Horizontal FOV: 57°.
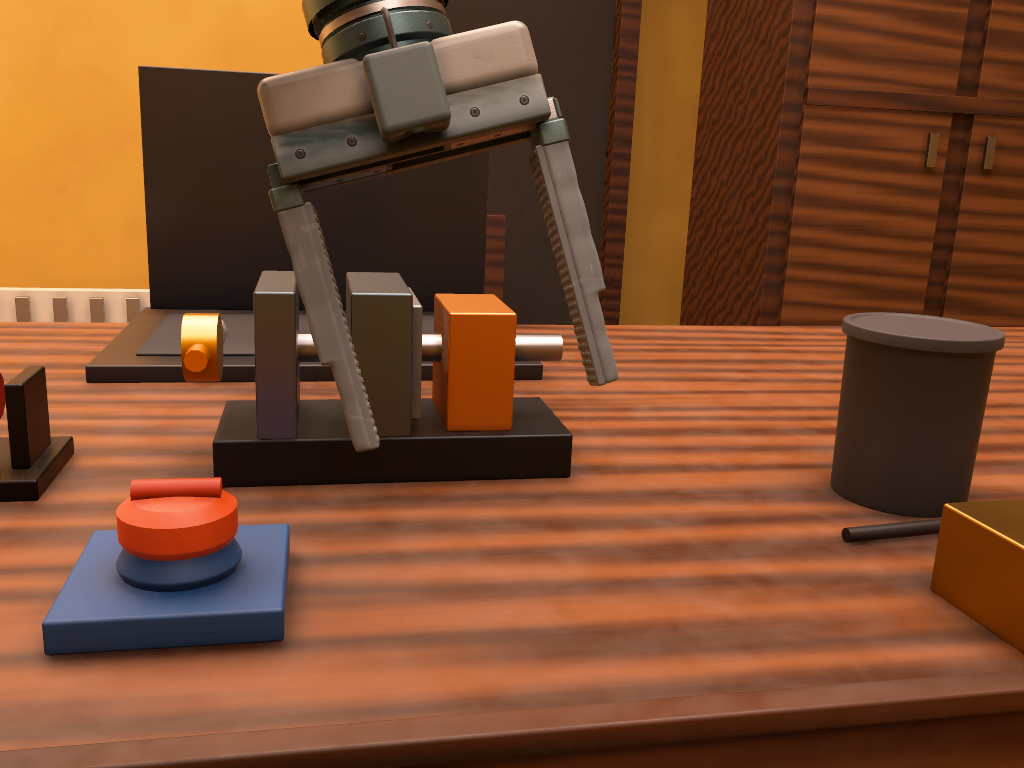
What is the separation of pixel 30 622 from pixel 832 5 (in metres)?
2.202

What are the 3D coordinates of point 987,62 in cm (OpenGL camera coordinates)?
(115.5, 78.1, -228.5)

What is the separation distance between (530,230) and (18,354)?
8.240ft

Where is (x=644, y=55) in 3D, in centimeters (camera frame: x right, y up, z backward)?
(47.7, 118.2, -338.3)

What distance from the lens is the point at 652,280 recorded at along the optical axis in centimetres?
360.0

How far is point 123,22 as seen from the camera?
3026mm

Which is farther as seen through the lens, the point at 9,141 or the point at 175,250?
the point at 9,141

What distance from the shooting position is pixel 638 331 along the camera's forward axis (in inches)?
51.84

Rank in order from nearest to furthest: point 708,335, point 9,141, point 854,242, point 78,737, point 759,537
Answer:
point 78,737, point 759,537, point 708,335, point 854,242, point 9,141

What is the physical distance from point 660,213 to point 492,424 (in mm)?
2973

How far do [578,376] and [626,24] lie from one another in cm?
252.7

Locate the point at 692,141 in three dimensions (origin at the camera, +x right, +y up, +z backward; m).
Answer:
(0.671, 0.902, -3.496)

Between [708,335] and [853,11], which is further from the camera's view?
[853,11]

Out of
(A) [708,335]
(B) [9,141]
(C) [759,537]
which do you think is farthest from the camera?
(B) [9,141]

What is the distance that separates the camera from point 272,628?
461 mm

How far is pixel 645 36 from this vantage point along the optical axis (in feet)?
11.046

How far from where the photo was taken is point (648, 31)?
3364 millimetres

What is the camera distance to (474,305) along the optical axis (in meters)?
0.709

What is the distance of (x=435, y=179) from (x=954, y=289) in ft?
5.594

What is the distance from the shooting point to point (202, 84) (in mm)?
1168

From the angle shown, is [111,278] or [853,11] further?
[111,278]

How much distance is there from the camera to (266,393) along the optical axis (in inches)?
25.68

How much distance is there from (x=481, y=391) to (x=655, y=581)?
0.691ft
